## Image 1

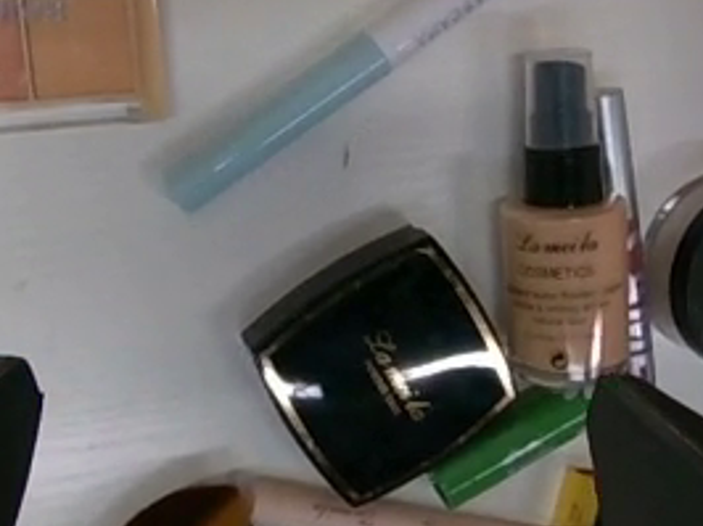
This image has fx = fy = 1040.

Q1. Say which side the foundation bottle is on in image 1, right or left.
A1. right

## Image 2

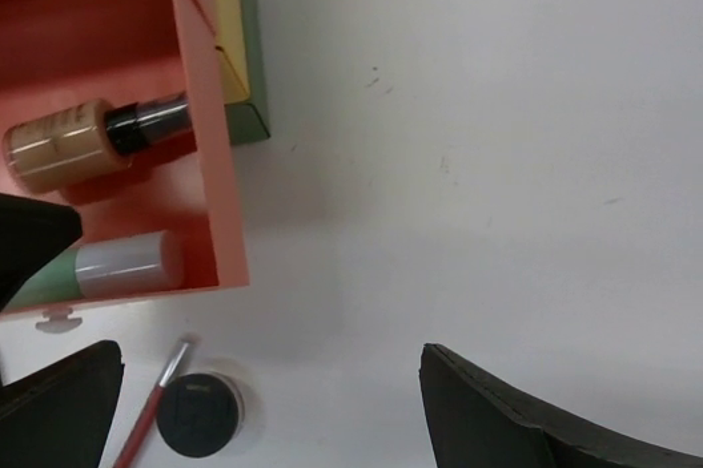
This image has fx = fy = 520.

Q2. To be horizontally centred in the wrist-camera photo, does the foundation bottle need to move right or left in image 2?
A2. right

